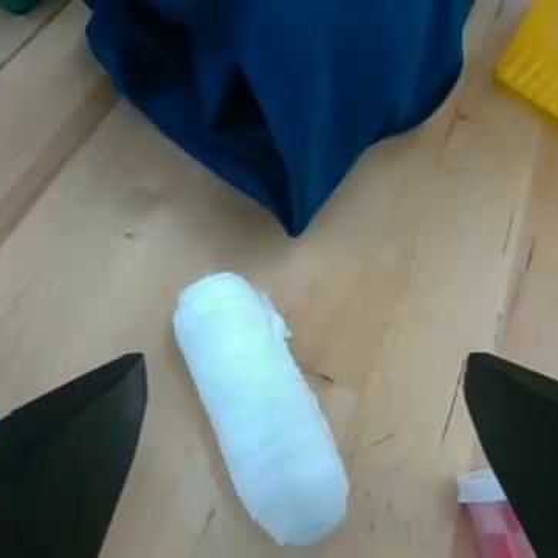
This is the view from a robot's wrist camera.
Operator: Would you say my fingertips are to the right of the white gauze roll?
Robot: yes
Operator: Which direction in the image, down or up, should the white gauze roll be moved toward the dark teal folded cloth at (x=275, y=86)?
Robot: up
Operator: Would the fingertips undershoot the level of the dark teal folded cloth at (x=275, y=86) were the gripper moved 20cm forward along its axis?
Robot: no
